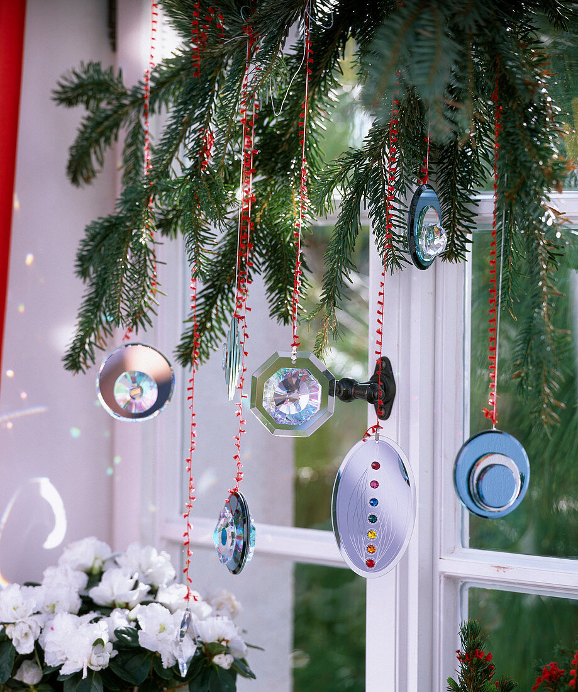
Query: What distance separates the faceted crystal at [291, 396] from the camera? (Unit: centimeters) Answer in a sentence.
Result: Looking through the camera, the faceted crystal at [291, 396] is about 87.5 cm away.
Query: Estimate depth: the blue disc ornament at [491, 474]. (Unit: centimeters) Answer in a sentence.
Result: The blue disc ornament at [491, 474] appears at a camera distance of 82.2 cm.
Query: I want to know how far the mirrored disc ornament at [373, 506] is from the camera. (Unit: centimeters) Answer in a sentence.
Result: The mirrored disc ornament at [373, 506] has a depth from the camera of 88.2 cm.
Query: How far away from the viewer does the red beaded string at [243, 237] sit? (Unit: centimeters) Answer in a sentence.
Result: The red beaded string at [243, 237] sits 97.9 cm from the camera.
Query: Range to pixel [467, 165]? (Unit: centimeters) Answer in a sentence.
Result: In this image, the depth of pixel [467, 165] is roughly 93.3 cm.
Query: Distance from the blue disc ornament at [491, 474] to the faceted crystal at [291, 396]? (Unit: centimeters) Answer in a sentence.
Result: The vector from the faceted crystal at [291, 396] to the blue disc ornament at [491, 474] has a length of 18.9 cm.
